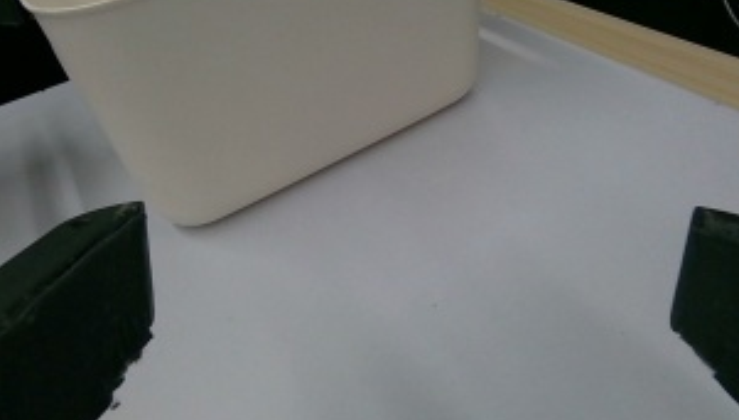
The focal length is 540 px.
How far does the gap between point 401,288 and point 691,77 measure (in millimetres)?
281

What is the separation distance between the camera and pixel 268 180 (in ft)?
1.046

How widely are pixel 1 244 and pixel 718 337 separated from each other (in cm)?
39.0

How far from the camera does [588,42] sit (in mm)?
456

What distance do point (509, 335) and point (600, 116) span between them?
0.177 m

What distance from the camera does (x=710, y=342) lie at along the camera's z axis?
7.8cm

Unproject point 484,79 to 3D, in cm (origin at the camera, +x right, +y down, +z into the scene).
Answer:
(8.7, -9.8, 39.9)

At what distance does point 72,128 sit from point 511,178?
35.0cm

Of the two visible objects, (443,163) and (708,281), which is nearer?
(708,281)

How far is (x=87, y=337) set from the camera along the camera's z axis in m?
0.067

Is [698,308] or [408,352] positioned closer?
[698,308]

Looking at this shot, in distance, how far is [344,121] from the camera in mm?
324

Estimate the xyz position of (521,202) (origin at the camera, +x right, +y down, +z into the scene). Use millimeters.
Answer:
(86, -4, 306)

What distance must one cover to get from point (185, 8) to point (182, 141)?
0.230 feet

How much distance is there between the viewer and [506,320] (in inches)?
10.02

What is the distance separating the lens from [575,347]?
240 mm

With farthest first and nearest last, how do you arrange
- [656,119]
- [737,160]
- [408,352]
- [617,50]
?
[617,50], [656,119], [737,160], [408,352]

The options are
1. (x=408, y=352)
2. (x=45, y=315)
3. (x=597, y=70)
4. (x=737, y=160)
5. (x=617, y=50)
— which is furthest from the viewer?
(x=617, y=50)

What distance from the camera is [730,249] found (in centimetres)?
7.2

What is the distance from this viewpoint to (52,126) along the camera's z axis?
437mm

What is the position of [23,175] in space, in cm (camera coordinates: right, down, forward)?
(-26.0, -2.6, 39.1)

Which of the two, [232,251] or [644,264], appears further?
[232,251]

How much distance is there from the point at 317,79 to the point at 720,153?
235 millimetres
